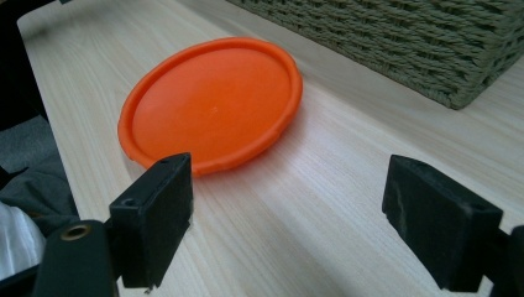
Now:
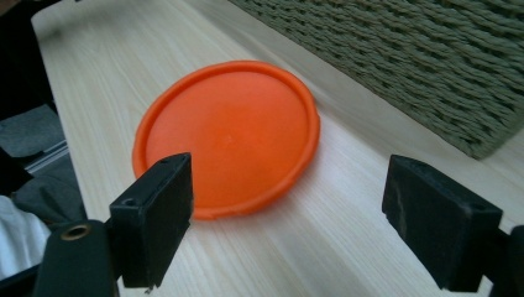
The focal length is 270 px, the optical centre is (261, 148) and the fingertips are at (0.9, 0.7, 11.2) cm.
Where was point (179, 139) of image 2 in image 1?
[166, 113]
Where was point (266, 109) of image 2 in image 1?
[250, 79]
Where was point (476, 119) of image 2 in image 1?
[451, 66]
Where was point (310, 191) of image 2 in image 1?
[296, 149]
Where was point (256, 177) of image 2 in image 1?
[241, 138]
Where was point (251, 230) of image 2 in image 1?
[238, 188]
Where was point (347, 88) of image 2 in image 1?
[329, 59]
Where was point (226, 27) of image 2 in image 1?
[211, 16]
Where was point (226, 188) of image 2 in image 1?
[212, 150]
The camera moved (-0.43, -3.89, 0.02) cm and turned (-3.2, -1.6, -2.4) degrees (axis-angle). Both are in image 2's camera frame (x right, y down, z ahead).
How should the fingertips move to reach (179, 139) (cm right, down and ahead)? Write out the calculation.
Same point in image 1: (166, 113)
Lens distortion: small
Corrected for the turn = (166, 113) rotated by (3.2, 1.6, 2.4) degrees = (175, 94)
Parallax in y = 94 - 139 = -45 px
Pixels from centre = 94 - 148 = -54 px
Depth = (focal length * move down - pixels from centre * move ahead) / parallax = (270 * (-3.89) - (-54) * 0.02) / (-45) = (-1050.3 - (-1.08)) / (-45) = -1049.22 / (-45) = 23.3 cm
Right of the camera = (x - centre x) * depth / focal length = (179 - 261) * 23.3 / 270 = -7.1 cm
Down from the camera = (y - centre y) * depth / focal length = (139 - 148) * 23.3 / 270 = -0.8 cm
Offset = (right, down, depth) - fingertips = (-7.1, -0.8, 23.3) - (0.9, 0.7, 11.2) = (-8.0, -1.5, 12.1) cm
Between the fingers? no
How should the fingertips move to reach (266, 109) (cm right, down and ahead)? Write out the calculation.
Same point in image 1: (250, 79)
Lens distortion: small
Corrected for the turn = (250, 79) rotated by (3.2, 1.6, 2.4) degrees = (261, 62)
Parallax in y = 62 - 109 = -47 px
Pixels from centre = 62 - 148 = -86 px
Depth = (focal length * move down - pixels from centre * move ahead) / parallax = (270 * (-3.89) - (-86) * 0.02) / (-47) = (-1050.3 - (-1.72)) / (-47) = -1048.58 / (-47) = 22.3 cm
Right of the camera = (x - centre x) * depth / focal length = (266 - 261) * 22.3 / 270 = 0.4 cm
Down from the camera = (y - centre y) * depth / focal length = (109 - 148) * 22.3 / 270 = -3.2 cm
Offset = (right, down, depth) - fingertips = (0.4, -3.2, 22.3) - (0.9, 0.7, 11.2) = (-0.5, -3.9, 11.1) cm
Between the fingers? no
